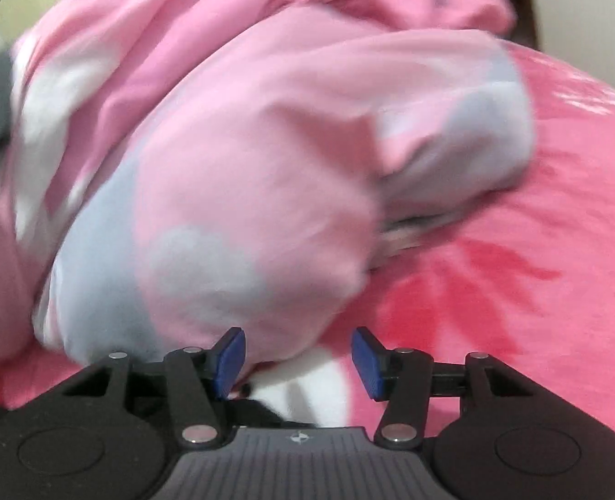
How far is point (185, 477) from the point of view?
1.68 inches

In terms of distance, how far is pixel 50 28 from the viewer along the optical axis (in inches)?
7.65

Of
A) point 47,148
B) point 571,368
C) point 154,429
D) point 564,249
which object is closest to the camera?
point 154,429

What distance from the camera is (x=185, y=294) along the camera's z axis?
0.150 metres

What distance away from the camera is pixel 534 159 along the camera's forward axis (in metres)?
0.221

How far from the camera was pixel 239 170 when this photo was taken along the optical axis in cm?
14.2

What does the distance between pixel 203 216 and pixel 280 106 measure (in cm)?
5.9

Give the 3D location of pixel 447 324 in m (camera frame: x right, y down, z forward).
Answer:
(0.074, 0.039, 0.168)

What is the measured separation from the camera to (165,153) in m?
0.145

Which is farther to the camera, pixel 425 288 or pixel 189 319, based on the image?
pixel 425 288

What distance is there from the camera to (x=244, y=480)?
4.4cm

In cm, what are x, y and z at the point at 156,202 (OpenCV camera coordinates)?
(-6.9, -2.2, 14.5)

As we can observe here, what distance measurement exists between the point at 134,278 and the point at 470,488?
0.514ft

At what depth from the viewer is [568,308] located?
0.143 meters

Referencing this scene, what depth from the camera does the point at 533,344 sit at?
0.140 m

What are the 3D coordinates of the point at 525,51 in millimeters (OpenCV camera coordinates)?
(335, -304, 381)

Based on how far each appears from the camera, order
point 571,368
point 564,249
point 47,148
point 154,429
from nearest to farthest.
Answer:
point 154,429
point 571,368
point 564,249
point 47,148

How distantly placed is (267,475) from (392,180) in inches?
6.33

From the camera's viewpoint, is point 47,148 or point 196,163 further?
point 47,148

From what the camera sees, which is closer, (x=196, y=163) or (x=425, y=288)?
(x=196, y=163)

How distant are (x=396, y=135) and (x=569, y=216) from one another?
0.131m

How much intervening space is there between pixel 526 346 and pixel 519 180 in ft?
0.425

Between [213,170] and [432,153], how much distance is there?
115 mm
